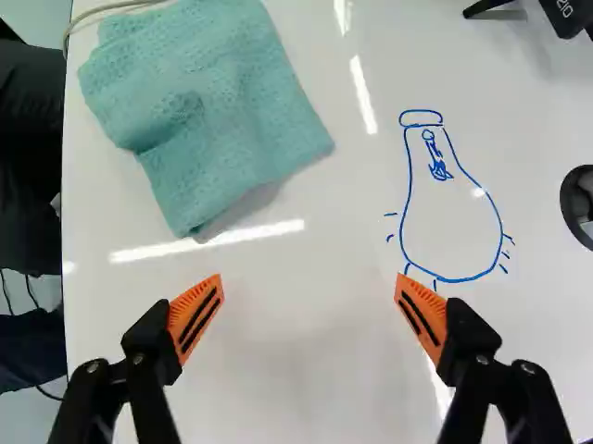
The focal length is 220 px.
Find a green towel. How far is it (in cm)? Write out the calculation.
Position in the image: (190, 85)
Edges: (118, 145), (282, 46)
Size in pixels = √((282 − 118)² + (145 − 46)²) = 192 px
Real size ≈ 17.5 cm
Distance = focal length × real size ÷ size in pixels = 220 × 17.5 ÷ 192 = 20.1 cm
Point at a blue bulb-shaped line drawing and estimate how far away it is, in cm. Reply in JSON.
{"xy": [454, 240], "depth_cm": 19.7}
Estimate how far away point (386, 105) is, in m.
0.221
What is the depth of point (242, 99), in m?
0.192
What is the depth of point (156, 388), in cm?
9.2
